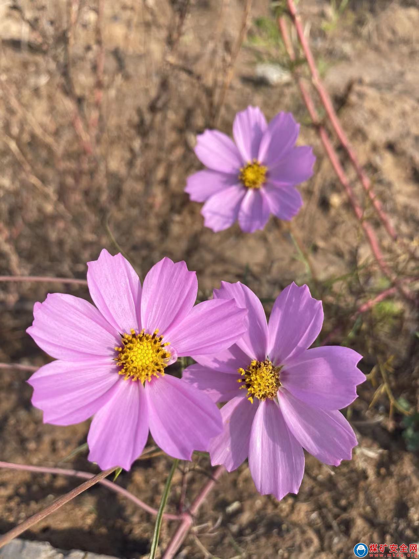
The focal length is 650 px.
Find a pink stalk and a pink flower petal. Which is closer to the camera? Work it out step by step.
Pink stalk: pixel (341, 172), depth ≈ 31.0 cm
Pink flower petal: pixel (274, 453), depth ≈ 20.1 cm
Compare the depths: 20.1 < 31.0
Closer: pink flower petal
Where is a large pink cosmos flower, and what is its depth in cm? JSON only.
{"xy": [131, 359], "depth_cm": 20.9}
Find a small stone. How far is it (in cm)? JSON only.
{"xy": [272, 74], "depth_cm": 44.1}
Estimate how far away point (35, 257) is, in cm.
41.1
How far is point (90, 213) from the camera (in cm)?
38.6
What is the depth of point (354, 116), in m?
0.42
